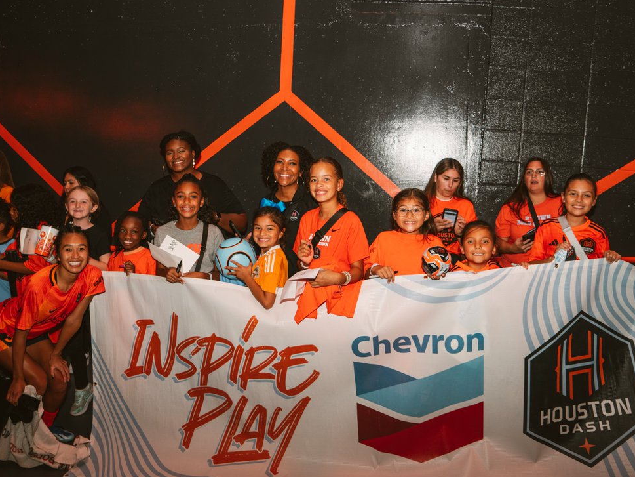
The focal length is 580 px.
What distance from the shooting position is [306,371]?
3.39m

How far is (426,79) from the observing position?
17.9 feet

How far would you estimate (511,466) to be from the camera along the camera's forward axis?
3.24 metres

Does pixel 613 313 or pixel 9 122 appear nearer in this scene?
pixel 613 313

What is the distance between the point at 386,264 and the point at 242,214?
1.58 m

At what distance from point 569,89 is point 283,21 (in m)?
2.74

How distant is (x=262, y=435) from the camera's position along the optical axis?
3.41 metres

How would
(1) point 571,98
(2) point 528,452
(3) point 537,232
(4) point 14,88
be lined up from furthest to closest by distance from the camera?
1. (4) point 14,88
2. (1) point 571,98
3. (3) point 537,232
4. (2) point 528,452

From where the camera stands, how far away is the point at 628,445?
3190 millimetres

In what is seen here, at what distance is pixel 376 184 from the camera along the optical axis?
5710mm

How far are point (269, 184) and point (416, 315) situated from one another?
1.94 m

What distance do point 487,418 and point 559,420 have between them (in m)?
0.40

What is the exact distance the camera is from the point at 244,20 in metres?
5.70

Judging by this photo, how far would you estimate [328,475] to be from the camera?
3.33m

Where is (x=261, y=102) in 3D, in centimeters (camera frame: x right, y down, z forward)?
(-55, -135, 577)

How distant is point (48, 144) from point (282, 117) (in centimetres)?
265

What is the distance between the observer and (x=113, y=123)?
6.12m

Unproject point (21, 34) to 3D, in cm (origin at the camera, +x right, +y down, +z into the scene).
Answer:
(-316, -218, 626)

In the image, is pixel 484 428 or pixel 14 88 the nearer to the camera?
pixel 484 428

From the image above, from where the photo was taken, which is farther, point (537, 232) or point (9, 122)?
point (9, 122)

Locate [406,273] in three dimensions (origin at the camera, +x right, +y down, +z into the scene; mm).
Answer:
(555, 216, 3626)

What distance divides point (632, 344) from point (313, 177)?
2105mm

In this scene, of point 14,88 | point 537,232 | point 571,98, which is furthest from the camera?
point 14,88
